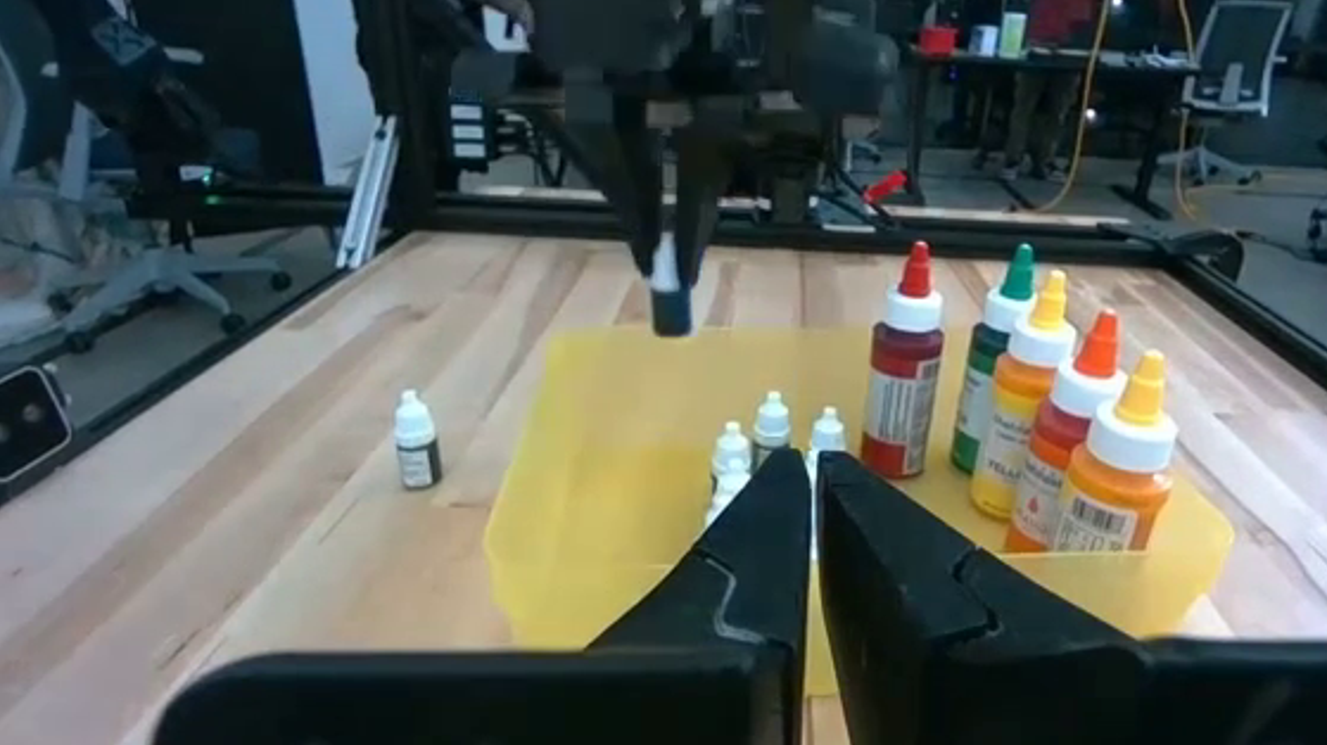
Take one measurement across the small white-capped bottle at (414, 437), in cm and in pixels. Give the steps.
Physical span ~ 4.9 cm
Endpoints: (407, 390), (423, 488)
Apparent span = sqrt((423 - 407)**2 + (488 - 390)**2) = 99 px
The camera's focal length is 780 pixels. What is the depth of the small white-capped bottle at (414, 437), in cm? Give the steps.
Depth = focal length * physical span / apparent span = 780 * 4.9 / 99 = 38.6 cm
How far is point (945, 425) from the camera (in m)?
0.424
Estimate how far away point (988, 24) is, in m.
4.051
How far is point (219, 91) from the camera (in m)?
2.665
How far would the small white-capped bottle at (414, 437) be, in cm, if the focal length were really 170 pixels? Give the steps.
Depth = focal length * physical span / apparent span = 170 * 4.9 / 99 = 8.4 cm
